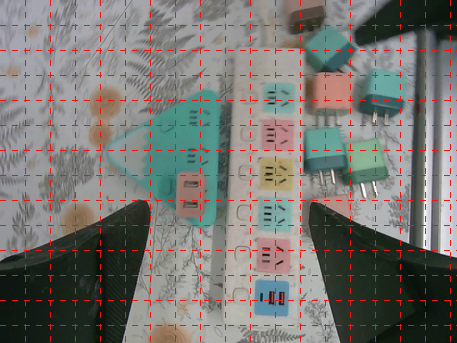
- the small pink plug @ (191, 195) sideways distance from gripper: Left by 3.3 cm
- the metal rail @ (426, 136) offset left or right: Right by 23.3 cm
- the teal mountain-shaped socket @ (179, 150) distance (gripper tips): 16.0 cm
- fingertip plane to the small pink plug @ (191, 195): 6.1 cm
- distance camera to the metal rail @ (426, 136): 32.6 cm
